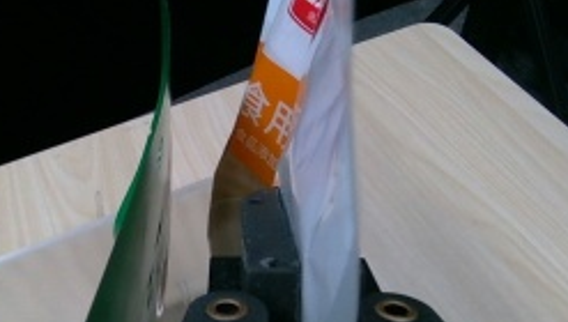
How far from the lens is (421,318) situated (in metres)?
0.070

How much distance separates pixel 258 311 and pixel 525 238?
317 mm

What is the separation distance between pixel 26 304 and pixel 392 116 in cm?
30.2

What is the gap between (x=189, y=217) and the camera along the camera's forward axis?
267 millimetres

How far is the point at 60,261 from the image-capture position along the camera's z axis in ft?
0.796

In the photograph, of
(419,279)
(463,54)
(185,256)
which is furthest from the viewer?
(463,54)

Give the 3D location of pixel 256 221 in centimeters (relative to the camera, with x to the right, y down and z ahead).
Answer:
(-0.5, 1.1, 9.3)

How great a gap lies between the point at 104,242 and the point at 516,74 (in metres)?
1.350

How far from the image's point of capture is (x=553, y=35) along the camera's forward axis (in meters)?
1.289

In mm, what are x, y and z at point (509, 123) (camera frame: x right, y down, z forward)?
(174, -29, 410)

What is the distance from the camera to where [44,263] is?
239 millimetres

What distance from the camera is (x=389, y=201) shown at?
0.364 meters

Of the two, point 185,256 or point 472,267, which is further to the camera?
point 472,267

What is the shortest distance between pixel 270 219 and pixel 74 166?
13.30 inches

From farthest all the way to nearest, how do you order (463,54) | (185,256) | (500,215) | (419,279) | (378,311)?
(463,54)
(500,215)
(419,279)
(185,256)
(378,311)

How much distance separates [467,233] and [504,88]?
0.153 m

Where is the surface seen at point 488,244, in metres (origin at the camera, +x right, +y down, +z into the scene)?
(0.133, 0.055, 0.338)

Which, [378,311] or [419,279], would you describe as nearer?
[378,311]

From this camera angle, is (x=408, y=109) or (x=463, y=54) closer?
(x=408, y=109)

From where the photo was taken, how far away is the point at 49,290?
251 mm

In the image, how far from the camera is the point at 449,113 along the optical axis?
420 millimetres

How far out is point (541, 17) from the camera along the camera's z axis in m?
1.258

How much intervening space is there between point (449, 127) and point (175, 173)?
0.713 feet
